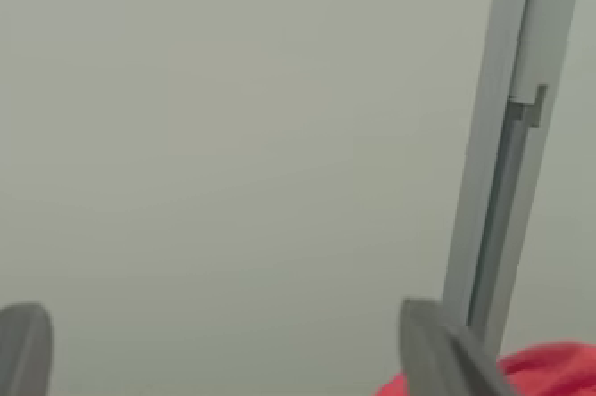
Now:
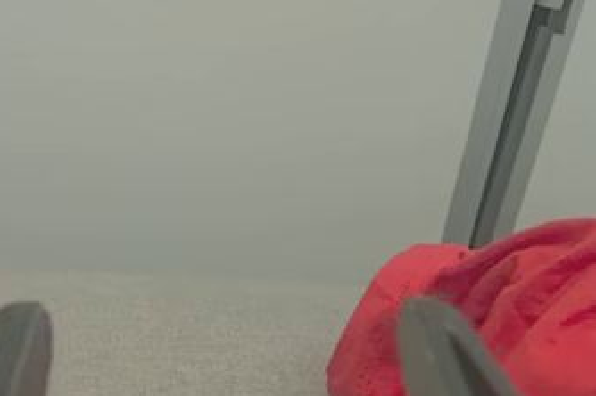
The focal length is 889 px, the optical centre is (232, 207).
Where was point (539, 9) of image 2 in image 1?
[513, 105]
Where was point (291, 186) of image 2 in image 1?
[285, 288]
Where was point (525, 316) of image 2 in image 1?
out of view
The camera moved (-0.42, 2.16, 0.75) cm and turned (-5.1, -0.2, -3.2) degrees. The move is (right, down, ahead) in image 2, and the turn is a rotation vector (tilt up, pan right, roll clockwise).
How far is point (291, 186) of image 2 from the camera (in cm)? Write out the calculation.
Match in image 1: (285, 288)
Lens distortion: small
Corrected for the turn = (285, 288) rotated by (5.1, 0.2, 3.2) degrees = (286, 212)
Parallax in y = 212 - 186 = 26 px
Pixels from centre = 212 - 207 = 5 px
Depth = (focal length · move down - pixels from centre · move ahead) / parallax = (889 · 2.16 - 5 · 0.75) / 26 = (1920.24 - 3.75) / 26 = 1916.49 / 26 = 73.7 cm
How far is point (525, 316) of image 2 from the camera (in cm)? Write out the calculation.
Match in image 1: out of view, so can't triangulate
Depth by eye ≈ 29.3 cm
